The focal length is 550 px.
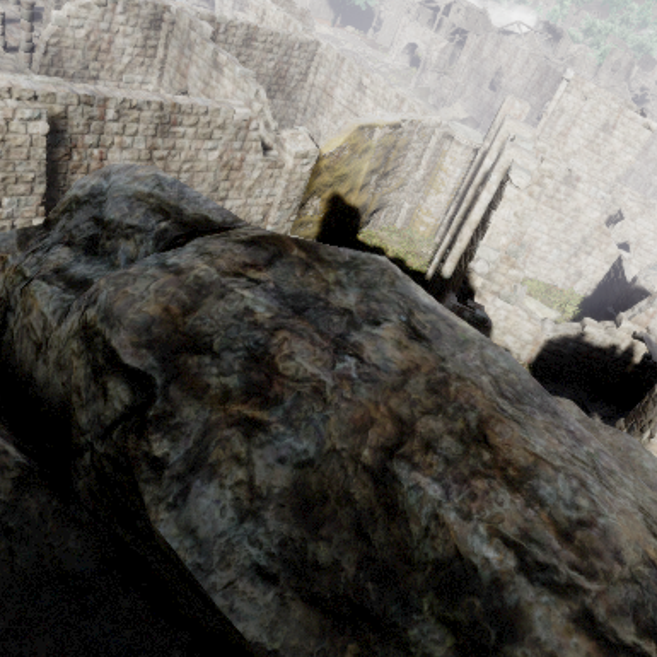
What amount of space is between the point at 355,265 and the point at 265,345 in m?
0.50

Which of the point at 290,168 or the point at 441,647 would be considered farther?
the point at 290,168

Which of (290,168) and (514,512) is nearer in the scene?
(514,512)

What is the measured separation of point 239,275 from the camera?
77.7 inches

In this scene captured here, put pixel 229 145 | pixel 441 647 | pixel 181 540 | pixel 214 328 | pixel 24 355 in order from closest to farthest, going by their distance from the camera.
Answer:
pixel 441 647
pixel 181 540
pixel 214 328
pixel 24 355
pixel 229 145

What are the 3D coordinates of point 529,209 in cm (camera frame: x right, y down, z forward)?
(767, -455, 1969)

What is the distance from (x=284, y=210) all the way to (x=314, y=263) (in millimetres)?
22276

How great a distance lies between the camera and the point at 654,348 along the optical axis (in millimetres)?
14776

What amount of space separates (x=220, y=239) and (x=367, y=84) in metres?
31.4

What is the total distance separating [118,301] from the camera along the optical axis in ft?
6.58

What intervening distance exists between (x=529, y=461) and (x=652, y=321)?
75.5ft

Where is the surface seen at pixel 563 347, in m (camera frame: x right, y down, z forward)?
(10.19, 0.80, 22.28)

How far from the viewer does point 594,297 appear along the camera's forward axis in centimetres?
2952

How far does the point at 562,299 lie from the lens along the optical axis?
95.6ft

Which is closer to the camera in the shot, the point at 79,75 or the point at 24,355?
the point at 24,355

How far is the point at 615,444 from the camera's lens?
17.3 ft

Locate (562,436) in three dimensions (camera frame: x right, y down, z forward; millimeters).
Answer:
(732, 335, 1617)

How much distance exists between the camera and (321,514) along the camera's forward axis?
1550 mm

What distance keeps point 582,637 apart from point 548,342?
23.0 metres

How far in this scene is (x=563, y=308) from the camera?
28.3m

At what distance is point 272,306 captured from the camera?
1.88m

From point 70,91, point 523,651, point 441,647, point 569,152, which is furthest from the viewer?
point 569,152

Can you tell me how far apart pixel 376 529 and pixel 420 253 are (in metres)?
28.5
